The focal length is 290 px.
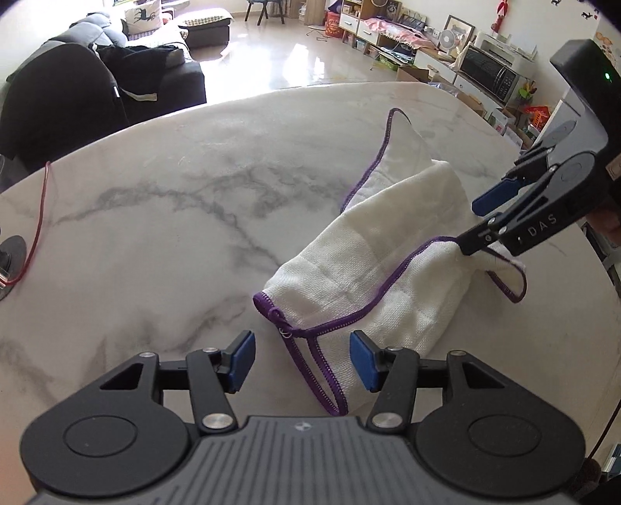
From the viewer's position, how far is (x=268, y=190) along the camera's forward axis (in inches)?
10.26

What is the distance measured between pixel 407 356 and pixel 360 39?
11.393ft

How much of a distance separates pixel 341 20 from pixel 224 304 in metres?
3.71

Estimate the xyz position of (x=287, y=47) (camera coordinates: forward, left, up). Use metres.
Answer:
(2.383, 0.160, 2.293)

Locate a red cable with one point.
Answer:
(40,223)

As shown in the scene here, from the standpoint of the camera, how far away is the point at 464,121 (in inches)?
15.58

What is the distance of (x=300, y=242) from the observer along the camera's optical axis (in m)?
0.23

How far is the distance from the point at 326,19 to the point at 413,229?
3.99 m

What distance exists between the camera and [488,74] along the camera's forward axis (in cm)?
135.2

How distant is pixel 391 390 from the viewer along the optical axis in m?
0.07

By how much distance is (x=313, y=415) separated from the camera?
170 millimetres

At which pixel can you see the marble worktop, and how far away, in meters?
[155, 194], 0.247 meters

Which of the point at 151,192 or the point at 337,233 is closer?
the point at 337,233

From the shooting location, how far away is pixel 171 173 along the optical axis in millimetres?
263

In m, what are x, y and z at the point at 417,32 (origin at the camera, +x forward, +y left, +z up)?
(1.874, -1.081, 2.198)

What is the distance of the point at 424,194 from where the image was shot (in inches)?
9.78

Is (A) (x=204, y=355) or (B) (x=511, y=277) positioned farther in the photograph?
(B) (x=511, y=277)

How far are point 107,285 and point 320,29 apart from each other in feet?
13.80

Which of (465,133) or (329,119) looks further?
(465,133)
